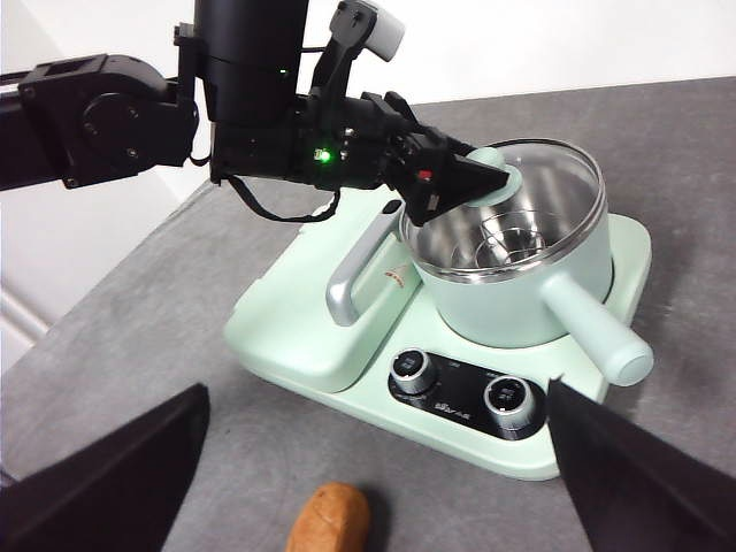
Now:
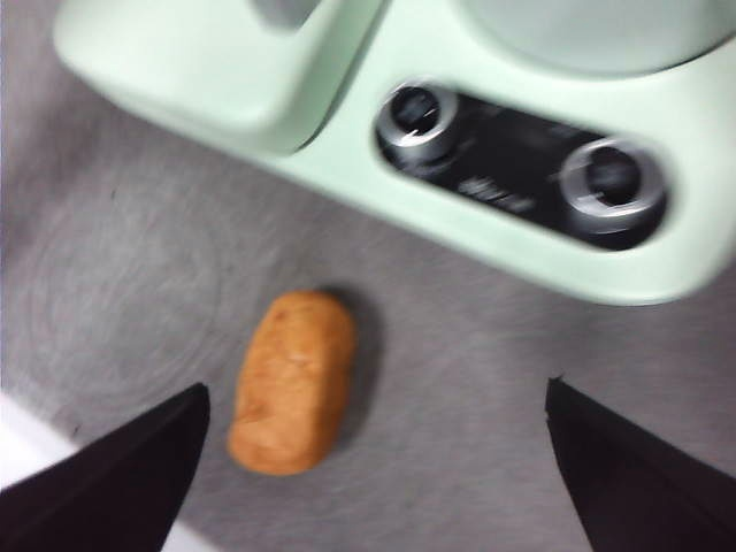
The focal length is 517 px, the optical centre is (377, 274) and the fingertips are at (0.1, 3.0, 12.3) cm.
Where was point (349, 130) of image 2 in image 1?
[375, 377]
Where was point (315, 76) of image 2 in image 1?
[359, 347]
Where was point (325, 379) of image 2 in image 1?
[344, 534]
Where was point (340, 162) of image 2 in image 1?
[368, 396]
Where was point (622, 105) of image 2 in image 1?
[517, 362]
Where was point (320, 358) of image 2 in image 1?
[342, 520]
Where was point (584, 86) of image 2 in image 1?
[497, 352]
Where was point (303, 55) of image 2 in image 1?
[354, 336]
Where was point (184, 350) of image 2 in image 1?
[254, 537]
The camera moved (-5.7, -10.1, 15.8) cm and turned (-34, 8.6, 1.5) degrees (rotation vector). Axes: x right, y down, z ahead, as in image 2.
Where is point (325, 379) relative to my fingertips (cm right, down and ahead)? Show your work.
Match in image 1: (344, 534)
Lens distortion: small
With the camera's turn undone = (344, 534) rotated by (34, -8.6, -1.5) degrees = (272, 211)
Shift in y = 211 - 379 = -168 px
Pixels from centre = 211 - 274 = -63 px
Depth = (focal length × move down - pixels from centre × move ahead) / shift = (517 × (-10.1) - (-63) × 15.8) / (-168) = (-5221.7 - (-995.4)) / (-168) = -4226.3 / (-168) = 25.2 cm
Right of the camera = (x - centre x) × depth / focal length = (325 - 377) × 25.2 / 517 = -2.5 cm
Down from the camera = (y - centre y) × depth / focal length = (379 - 274) × 25.2 / 517 = 5.1 cm
Offset = (right, down, depth) - fingertips = (-2.5, 5.1, 25.2) - (0.1, 3.0, 12.3) = (-2.6, 2.1, 12.9) cm
Between the fingers? no
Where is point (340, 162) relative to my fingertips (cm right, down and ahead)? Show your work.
Match in image 1: (368, 396)
Lens distortion: small
With the camera's turn undone = (368, 396) rotated by (34, -8.6, -1.5) degrees = (284, 79)
Shift in y = 79 - 162 = -83 px
Pixels from centre = 79 - 274 = -195 px
Depth = (focal length × move down - pixels from centre × move ahead) / shift = (517 × (-10.1) - (-195) × 15.8) / (-83) = (-5221.7 - (-3081)) / (-83) = -2140.7 / (-83) = 25.8 cm
Right of the camera = (x - centre x) × depth / focal length = (340 - 377) × 25.8 / 517 = -1.8 cm
Down from the camera = (y - centre y) × depth / focal length = (162 - 274) × 25.8 / 517 = -5.6 cm
Offset = (right, down, depth) - fingertips = (-1.8, -5.6, 25.8) - (0.1, 3.0, 12.3) = (-1.9, -8.6, 13.5) cm
Between the fingers? no
